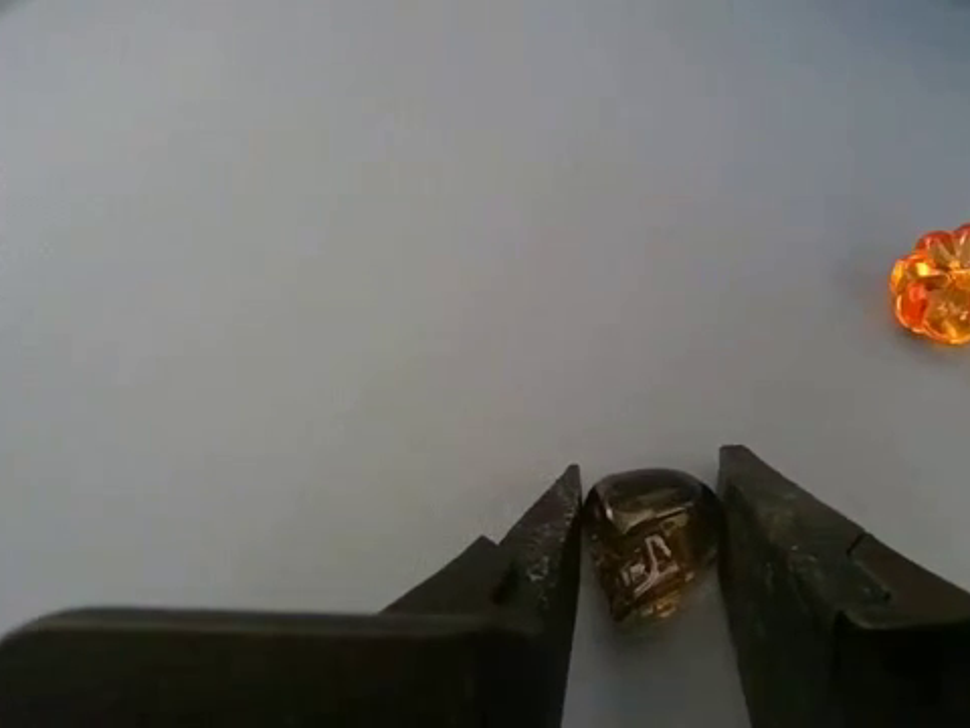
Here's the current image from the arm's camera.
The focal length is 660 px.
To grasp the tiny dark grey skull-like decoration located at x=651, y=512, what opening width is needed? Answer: roughly 18mm
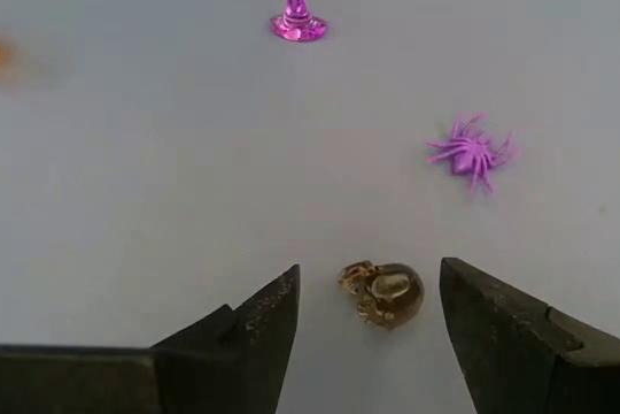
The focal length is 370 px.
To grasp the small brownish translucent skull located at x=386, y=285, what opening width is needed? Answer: roughly 21mm
